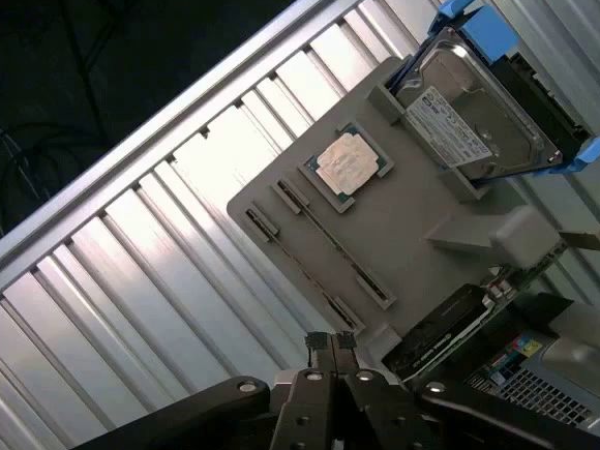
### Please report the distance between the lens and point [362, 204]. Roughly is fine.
362 mm

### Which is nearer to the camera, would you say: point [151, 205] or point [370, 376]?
point [370, 376]

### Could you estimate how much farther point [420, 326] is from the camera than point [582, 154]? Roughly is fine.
125 mm

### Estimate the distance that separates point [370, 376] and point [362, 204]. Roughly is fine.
259 mm

